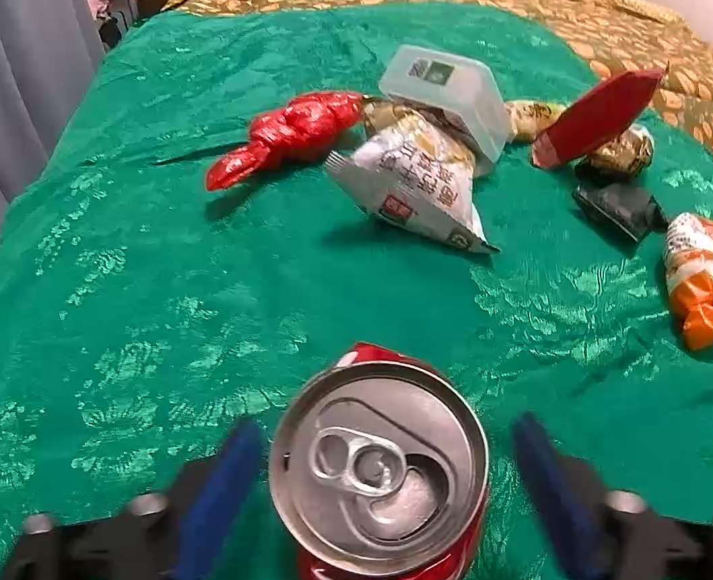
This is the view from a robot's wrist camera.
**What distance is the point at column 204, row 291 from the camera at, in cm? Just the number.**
19.9

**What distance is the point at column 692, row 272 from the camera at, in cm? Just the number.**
16.2

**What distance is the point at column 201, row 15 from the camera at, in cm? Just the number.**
57.0

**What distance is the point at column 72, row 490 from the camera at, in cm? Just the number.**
13.1

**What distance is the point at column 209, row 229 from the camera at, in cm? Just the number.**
23.1

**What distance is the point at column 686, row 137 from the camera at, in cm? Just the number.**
31.6

